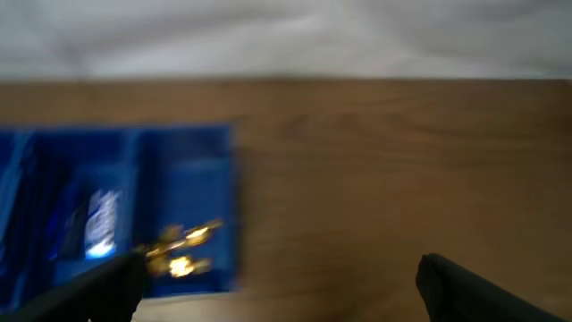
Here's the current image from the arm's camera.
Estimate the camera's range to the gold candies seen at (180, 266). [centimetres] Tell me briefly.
Looks like 31.4 centimeters.
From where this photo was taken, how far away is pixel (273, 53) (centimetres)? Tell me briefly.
Looks like 36.5 centimeters.
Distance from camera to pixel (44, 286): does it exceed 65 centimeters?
nope
